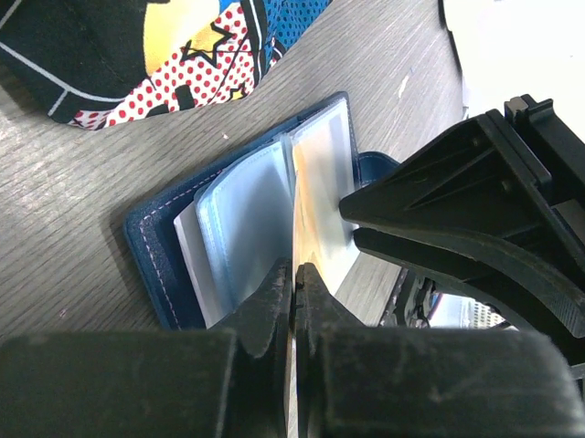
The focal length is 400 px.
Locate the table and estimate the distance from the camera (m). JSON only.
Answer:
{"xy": [11, 246], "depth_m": 0.087}

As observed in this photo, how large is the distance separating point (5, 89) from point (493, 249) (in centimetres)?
15.4

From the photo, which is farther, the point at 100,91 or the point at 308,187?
the point at 308,187

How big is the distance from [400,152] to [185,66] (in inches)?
9.71

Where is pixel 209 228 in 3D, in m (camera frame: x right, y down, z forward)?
(-0.024, 0.003, 0.117)

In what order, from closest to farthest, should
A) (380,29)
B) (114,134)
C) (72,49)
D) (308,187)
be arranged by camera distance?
1. (72,49)
2. (114,134)
3. (308,187)
4. (380,29)

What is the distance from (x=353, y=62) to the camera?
234 mm

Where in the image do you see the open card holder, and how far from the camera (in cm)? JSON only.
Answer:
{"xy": [151, 239], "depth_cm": 11.0}

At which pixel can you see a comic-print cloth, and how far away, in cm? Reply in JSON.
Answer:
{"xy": [158, 56], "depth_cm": 8.1}

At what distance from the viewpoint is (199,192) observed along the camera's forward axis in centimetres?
11.8

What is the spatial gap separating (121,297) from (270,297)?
0.145 feet

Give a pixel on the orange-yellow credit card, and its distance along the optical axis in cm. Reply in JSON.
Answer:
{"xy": [320, 195], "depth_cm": 19.0}

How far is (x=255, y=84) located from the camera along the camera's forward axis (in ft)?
0.466

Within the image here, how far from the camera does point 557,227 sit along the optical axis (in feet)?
0.434

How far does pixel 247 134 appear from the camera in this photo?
155mm

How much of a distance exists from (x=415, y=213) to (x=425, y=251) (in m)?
0.031

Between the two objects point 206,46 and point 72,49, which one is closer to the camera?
point 72,49

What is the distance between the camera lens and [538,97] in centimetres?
56.7

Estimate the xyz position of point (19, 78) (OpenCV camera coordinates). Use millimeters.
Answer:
(-54, -28, 78)

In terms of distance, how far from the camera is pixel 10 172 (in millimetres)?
86

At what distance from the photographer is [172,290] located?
11.7cm
